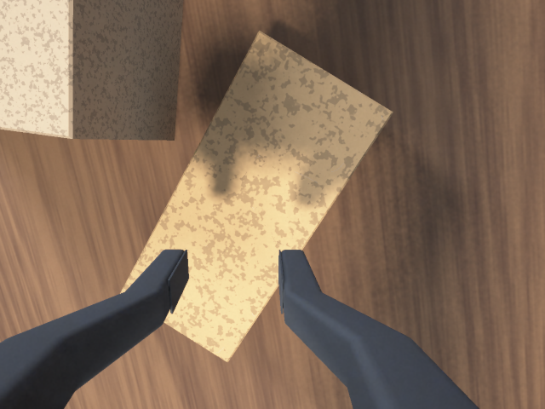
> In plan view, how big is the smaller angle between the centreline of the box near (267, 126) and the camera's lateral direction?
Approximately 59°
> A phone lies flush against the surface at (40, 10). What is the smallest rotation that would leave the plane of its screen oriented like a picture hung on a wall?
Approximately 90°
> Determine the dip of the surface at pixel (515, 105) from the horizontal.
Approximately 0°
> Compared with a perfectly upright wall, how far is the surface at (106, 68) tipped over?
Approximately 0°
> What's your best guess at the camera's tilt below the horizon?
Approximately 77°
